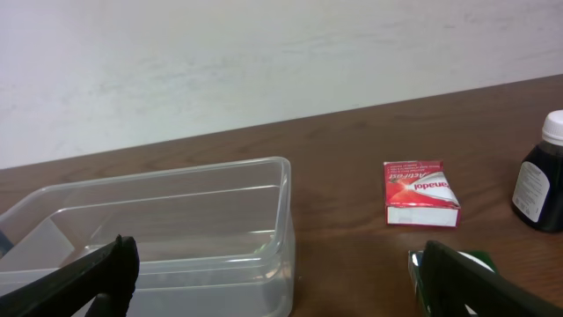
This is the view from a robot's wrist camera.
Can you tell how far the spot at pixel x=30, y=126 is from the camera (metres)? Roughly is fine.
0.64 metres.
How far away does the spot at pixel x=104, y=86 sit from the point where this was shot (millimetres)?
592 millimetres.
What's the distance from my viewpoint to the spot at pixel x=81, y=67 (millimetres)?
573 millimetres.
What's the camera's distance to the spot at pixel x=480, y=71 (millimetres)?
566 millimetres.
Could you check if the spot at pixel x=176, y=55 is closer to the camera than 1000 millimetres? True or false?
True.
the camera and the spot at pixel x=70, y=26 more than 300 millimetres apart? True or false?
True.
